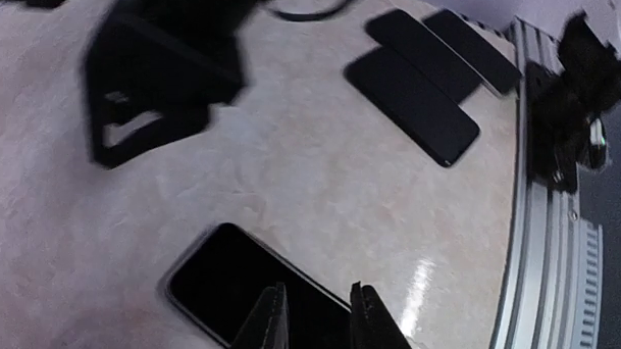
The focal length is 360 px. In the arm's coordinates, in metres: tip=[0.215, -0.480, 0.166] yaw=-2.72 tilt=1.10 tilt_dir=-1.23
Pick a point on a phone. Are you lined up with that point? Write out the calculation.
Phone: at (429, 116)
Spot straight below the gripper: (282, 332)
Gap right in the image ≈ 0.142 m
Gap up in the image ≈ 0.196 m
Image right, in the arm's axes = (cos(yaw), sin(yaw)) = (cos(-2.72), sin(-2.72)) = (-0.912, -0.409)
Image up, in the arm's axes = (-sin(yaw), cos(yaw)) = (0.409, -0.912)
Move = gap right * image right + gap up * image up = 0.142 * (-0.912, -0.409) + 0.196 * (0.409, -0.912) = (-0.049, -0.237) m
Target = tip + move = (0.215, -0.480) + (-0.049, -0.237) = (0.166, -0.717) m
Distance to move = sqrt((-0.049)^2 + (-0.237)^2) = 0.242 m
Lined up (within 0.02 m)? 0.242 >= 0.02, so no
